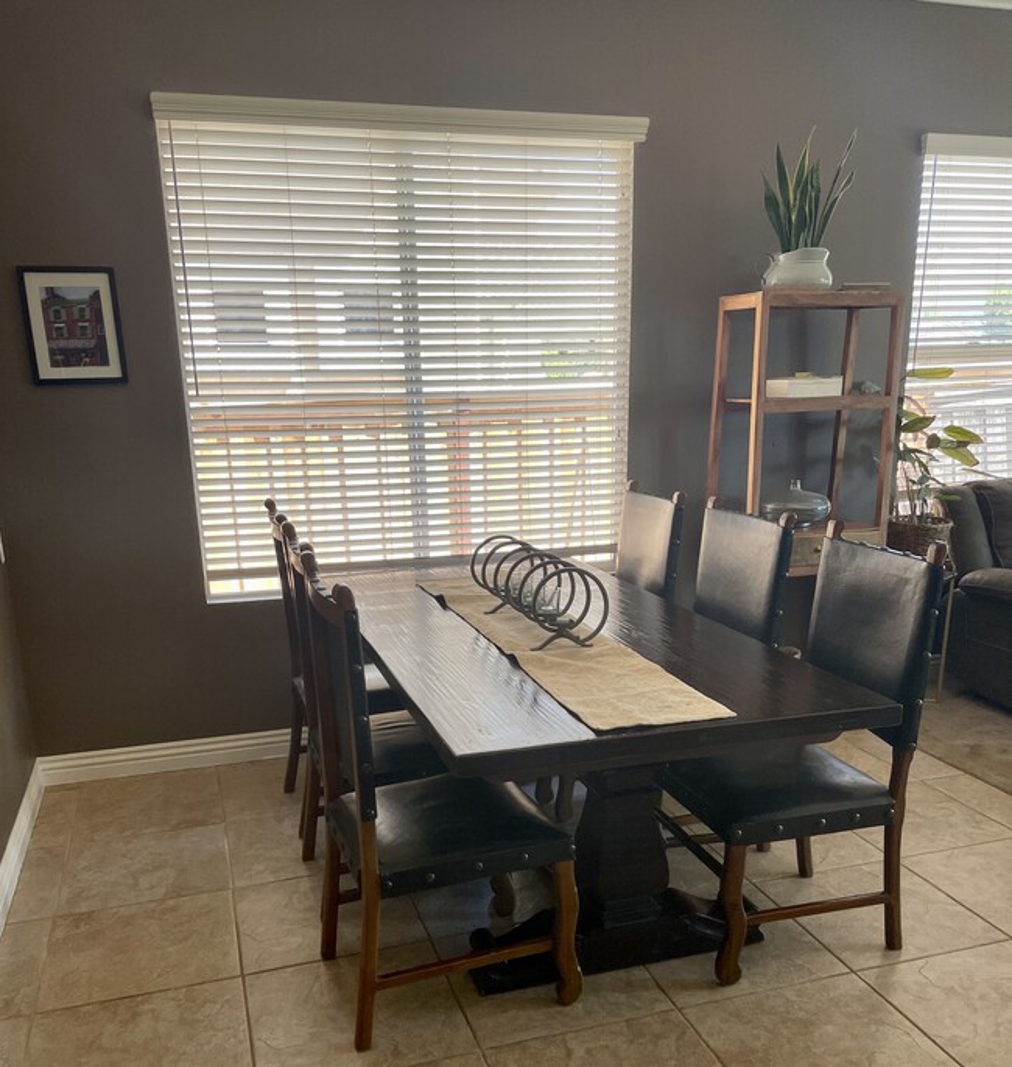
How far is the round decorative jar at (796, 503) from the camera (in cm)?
322.5
